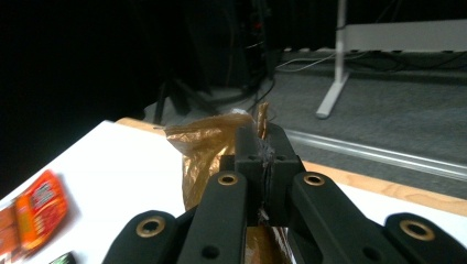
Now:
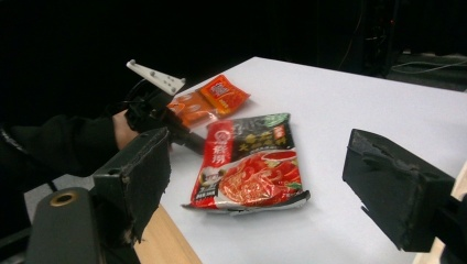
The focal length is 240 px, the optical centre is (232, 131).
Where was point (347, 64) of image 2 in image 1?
[235, 75]
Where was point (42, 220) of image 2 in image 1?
on the gripper
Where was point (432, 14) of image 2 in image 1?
[298, 16]
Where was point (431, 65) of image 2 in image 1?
[308, 61]
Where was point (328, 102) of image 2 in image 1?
[157, 202]
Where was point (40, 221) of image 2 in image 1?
on the gripper
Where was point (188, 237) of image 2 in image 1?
out of view
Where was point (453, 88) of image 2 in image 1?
[325, 82]
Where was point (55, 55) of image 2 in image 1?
out of view
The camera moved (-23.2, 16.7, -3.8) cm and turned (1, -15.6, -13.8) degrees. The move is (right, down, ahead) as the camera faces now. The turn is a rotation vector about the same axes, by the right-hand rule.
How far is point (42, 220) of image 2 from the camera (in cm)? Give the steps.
Match in image 1: it moves with the camera, so can't triangulate
Depth by eye ≈ 5.2 cm
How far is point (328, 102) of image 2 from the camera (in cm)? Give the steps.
Match in image 1: (157, 202)
Lens distortion: small
With the camera's turn undone = (157, 202) rotated by (-1, 15.6, 13.8) degrees = (210, 191)
Disparity in x = 210 - 328 = -118 px
Pixels from centre = 210 - 232 = -22 px
Depth = (focal length · move right - pixels from centre · move ahead) / disparity = (240 · (-23.2) - (-22) · (-3.8)) / (-118) = (-5568 - 83.6) / (-118) = -5651.6 / (-118) = 47.9 cm
